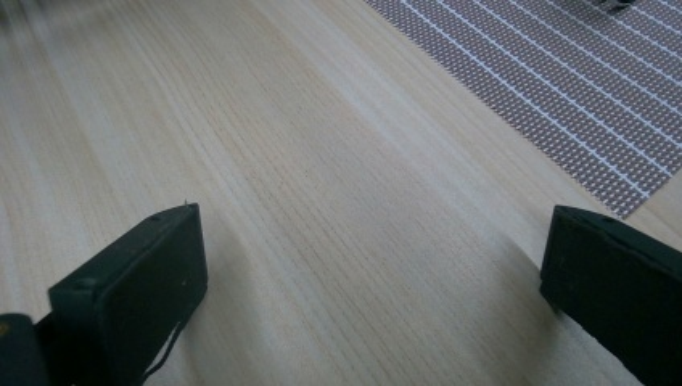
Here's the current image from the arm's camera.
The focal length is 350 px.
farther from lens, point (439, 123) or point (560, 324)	Point (439, 123).
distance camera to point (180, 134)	11.9 cm.
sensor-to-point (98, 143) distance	11.8 cm.
